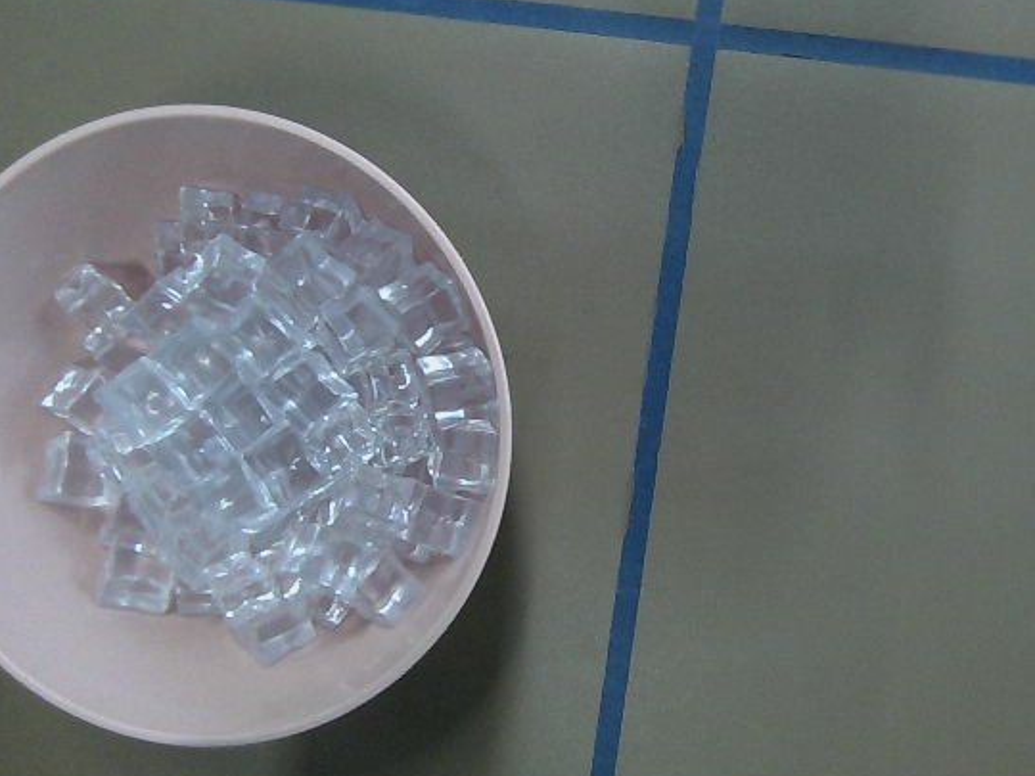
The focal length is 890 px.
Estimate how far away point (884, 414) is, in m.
0.36
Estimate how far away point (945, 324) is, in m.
0.36
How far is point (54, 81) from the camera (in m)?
0.37
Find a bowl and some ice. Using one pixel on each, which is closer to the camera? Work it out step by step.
Bowl: at (83, 198), depth ≈ 30.3 cm
Ice: at (75, 479), depth ≈ 33.4 cm
Compare the depths: 30.3 < 33.4
Closer to the camera: bowl
